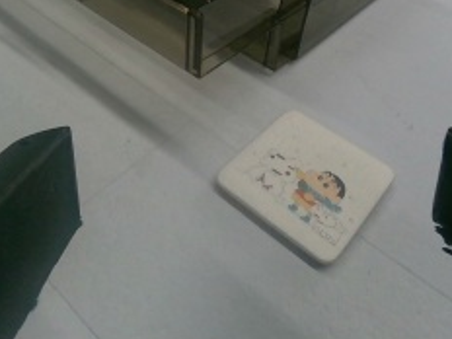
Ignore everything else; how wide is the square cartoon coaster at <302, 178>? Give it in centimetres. approx. 5.8 centimetres
